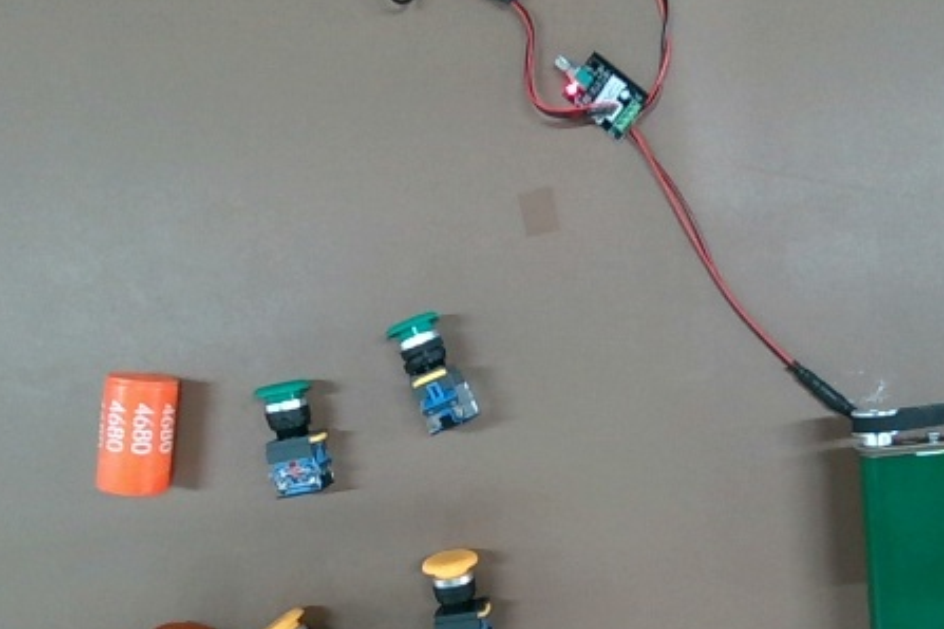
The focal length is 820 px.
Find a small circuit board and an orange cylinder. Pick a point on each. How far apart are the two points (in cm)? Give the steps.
Small circuit board: at (592, 83), depth ≈ 53.8 cm
Orange cylinder: at (136, 431), depth ≈ 55.1 cm
Gap across the image ≈ 38.5 cm
Depth gap = 55.1 − 53.8 = 1.3 cm
Distance = √(gap across the image² + depth gap²) = √(38.5² + 1.3²) = 38.5 cm
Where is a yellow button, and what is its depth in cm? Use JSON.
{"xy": [446, 564], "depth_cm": 56.4}
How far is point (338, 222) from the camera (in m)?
0.568
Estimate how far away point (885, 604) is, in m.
0.501
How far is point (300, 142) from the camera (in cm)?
56.3
